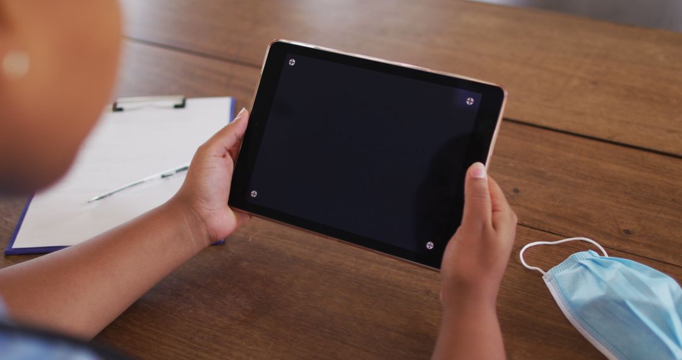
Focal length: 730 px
[request] is the camera less than 10 inches away from the mask ear loop
Write 1 for yes and 0 for no.
[reply] 0
[request] For the log: distance between the clipboard seen at x=117, y=165 and the tablet seen at x=364, y=148? Report lengths in inches.
[reply] Approx. 12.9 inches.
[request] The mask ear loop seen at x=555, y=243 from the pen seen at x=143, y=180, distance? Report lengths in inches.
[reply] Approx. 18.8 inches.
[request] i need the depth for the pen
Report lengths in inches.
[reply] Approx. 34.0 inches.
[request] How far is point x=65, y=126 located from the clipboard metal clip seen at x=148, y=102? Report lengths in inches.
[reply] Approx. 20.2 inches.
[request] Compute the depth of the tablet seen at x=364, y=148 in camera coordinates. Report lengths in inches.
[reply] Approx. 29.9 inches.
[request] Depth check: which is nearer the camera, point x=65, y=126 or the clipboard metal clip?
[reply] Point x=65, y=126.
[request] Work out how far the clipboard is from the camera's viewpoint. Report lengths in inches.
[reply] Approx. 35.1 inches.
